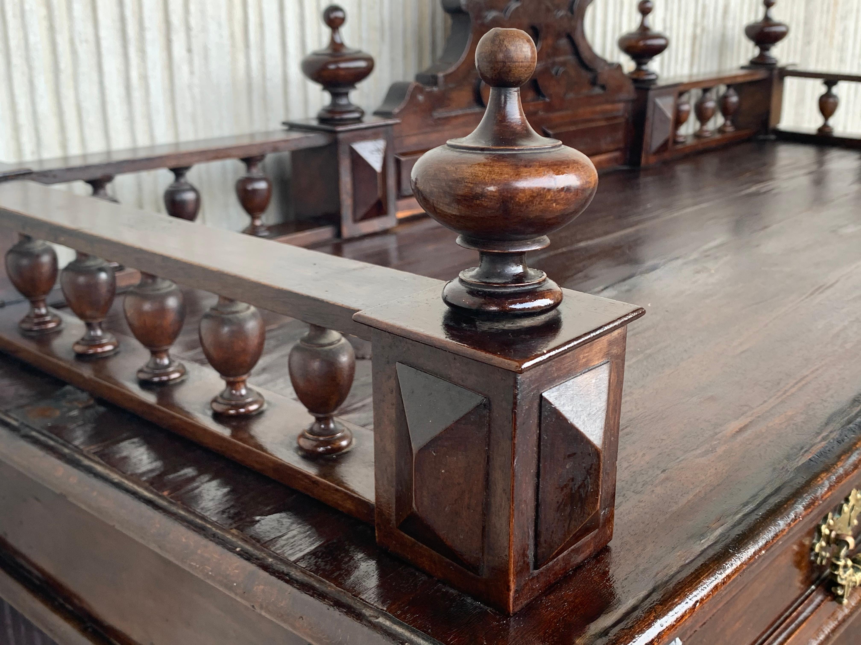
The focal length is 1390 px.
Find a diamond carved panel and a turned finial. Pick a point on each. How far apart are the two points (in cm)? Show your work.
Diamond carved panel: at (447, 464), depth ≈ 54.7 cm
Turned finial: at (504, 188), depth ≈ 50.8 cm
Difference in the image plane ≈ 10.7 cm
Depth difference = 54.7 − 50.8 = 3.9 cm
Total distance = √(difference in the image plane² + depth difference²) = √(10.7² + 3.9²) = 11.4 cm
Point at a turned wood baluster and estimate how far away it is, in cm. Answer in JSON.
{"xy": [322, 389], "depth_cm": 63.1}
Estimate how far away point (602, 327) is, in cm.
53.8
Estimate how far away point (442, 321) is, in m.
0.54
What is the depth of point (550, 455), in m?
0.54
